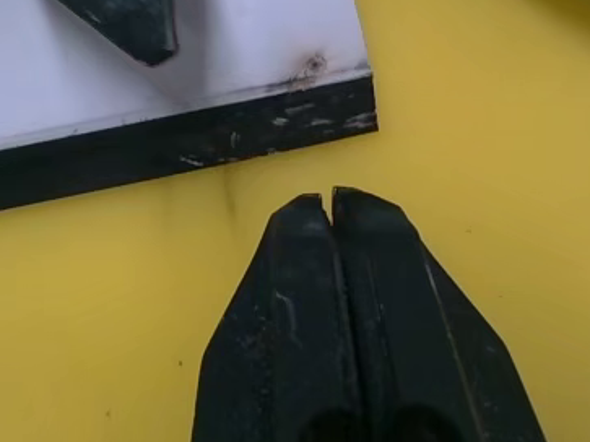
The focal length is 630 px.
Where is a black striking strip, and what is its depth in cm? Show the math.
Position in the image: (252, 374)
Endpoints: (203, 362), (355, 377)
Apparent size = √((355 - 203)² + (377 - 362)²) = 153 px
Physical size ≈ 1.6 cm
Depth = focal length · physical size / apparent size = 630 · 1.6 / 153 = 6.6 cm
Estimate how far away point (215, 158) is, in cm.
12.0
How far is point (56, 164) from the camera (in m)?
0.115
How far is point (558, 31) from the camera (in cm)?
13.5
